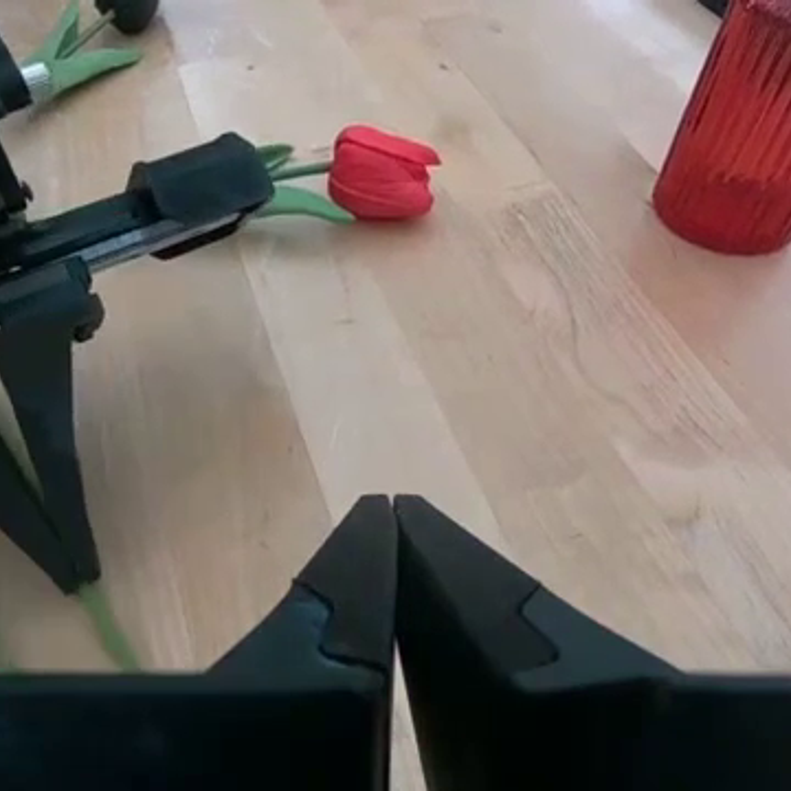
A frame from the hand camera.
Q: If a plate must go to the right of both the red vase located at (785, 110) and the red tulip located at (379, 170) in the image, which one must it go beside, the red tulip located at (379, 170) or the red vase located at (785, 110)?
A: The red vase
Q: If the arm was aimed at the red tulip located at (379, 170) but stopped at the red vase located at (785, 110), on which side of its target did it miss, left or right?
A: Right
